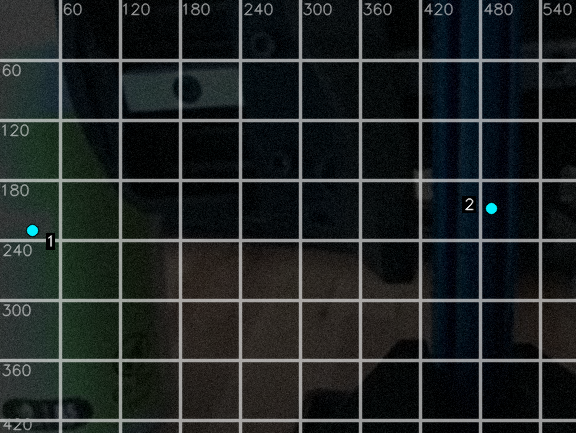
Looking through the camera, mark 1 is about 34.4 centimeters away.
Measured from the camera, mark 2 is 8.9 centimeters away.
